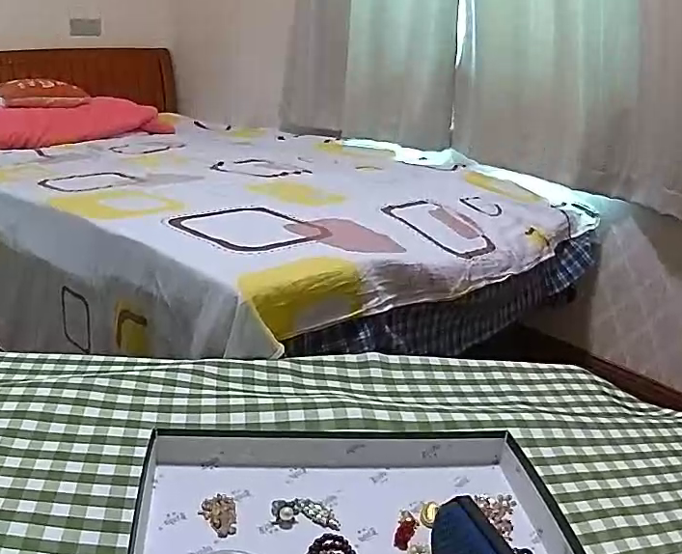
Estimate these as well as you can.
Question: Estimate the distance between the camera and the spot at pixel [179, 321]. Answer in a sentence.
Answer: By my estimate, the spot at pixel [179, 321] is 781 mm from the camera.

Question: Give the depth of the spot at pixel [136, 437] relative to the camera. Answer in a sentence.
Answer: The camera's distance to the spot at pixel [136, 437] comes out to 505 mm.

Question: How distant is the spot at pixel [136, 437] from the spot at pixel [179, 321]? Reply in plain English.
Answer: Straight-line distance, the spot at pixel [179, 321] to the spot at pixel [136, 437]: 292 mm.

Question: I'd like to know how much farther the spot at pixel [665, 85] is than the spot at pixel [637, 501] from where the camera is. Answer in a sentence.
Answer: The front-to-back separation from the spot at pixel [637, 501] back to the spot at pixel [665, 85] is 985 mm.

